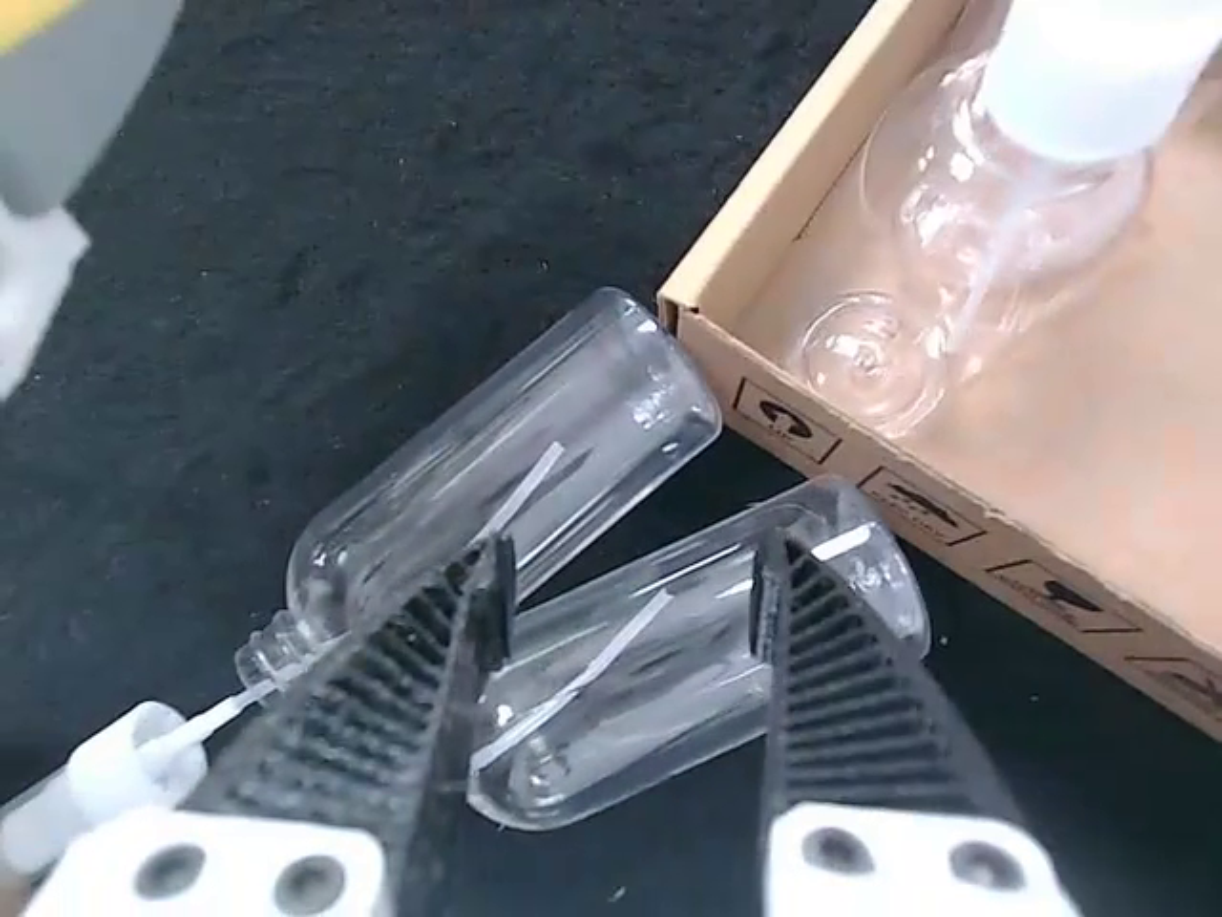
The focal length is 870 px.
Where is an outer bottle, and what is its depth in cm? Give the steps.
Position in the image: (497, 467)
Opposite edges: (276, 673), (681, 347)
Size in pixels = sqrt((681 - 276)^2 + (673 - 347)^2) = 520 px
Real size ≈ 12.0 cm
Distance = focal length * real size / size in pixels = 870 * 12.0 / 520 = 20.1 cm
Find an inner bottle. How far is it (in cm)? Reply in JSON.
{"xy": [659, 660], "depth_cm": 19.0}
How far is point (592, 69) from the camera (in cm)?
24.6
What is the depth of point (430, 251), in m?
0.235
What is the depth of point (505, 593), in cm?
12.7
